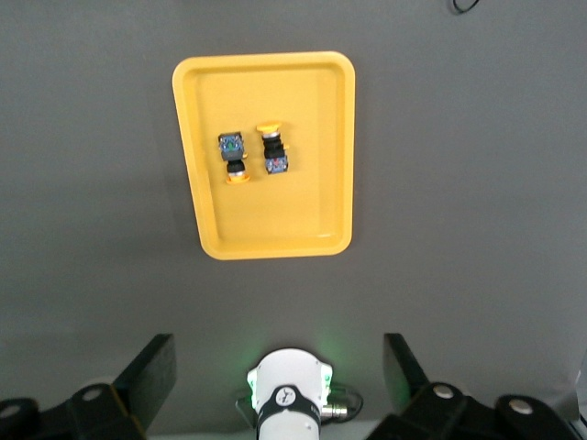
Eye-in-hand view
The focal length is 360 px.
How far is the yellow tray located at (x=312, y=211) from me, looking through this camera? A rough figure will do.
Approximately 63 cm
Which is farther from the spot the photo was taken from, point (x=460, y=181) or point (x=255, y=27)?
Point (x=460, y=181)
What's the spatial distance between point (x=255, y=27) and the yellow tray located at (x=312, y=211)? A rough figure will do.
Approximately 30 cm
Estimate the distance that separates point (x=184, y=320) and point (x=419, y=130). A rough figure will do.
Approximately 58 cm
Tell me how far into the scene point (x=68, y=255) sits, measured from the camera. A rough figure will do.
Approximately 66 cm
closer one? point (x=184, y=320) / point (x=419, y=130)
Point (x=419, y=130)
Please report the distance between the lens and point (x=325, y=269). A rough figure will do.
Approximately 69 cm
Point (x=281, y=115) is how far from the camera? A rough figure will do.
Approximately 56 cm
